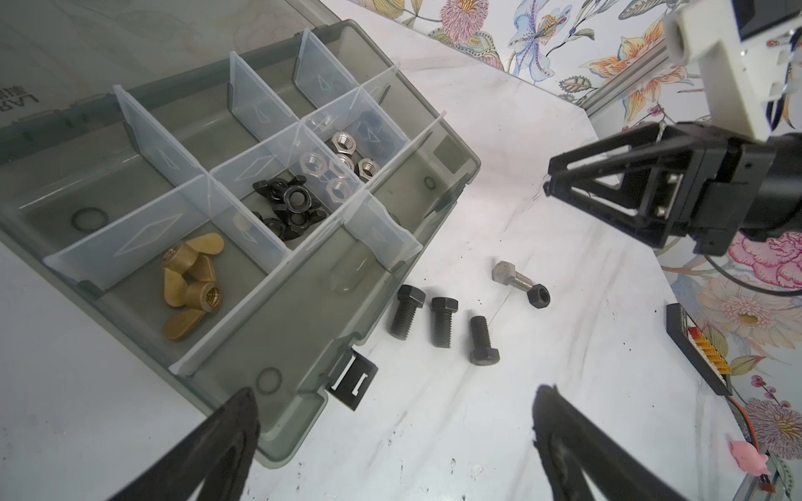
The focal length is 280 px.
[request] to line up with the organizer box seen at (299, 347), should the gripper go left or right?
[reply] left
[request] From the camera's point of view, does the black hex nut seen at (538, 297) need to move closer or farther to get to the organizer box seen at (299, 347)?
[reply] closer
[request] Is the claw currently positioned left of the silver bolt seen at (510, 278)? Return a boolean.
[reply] true
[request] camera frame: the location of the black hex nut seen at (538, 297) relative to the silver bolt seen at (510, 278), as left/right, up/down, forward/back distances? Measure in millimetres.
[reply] right 41, then down 23, then forward 19
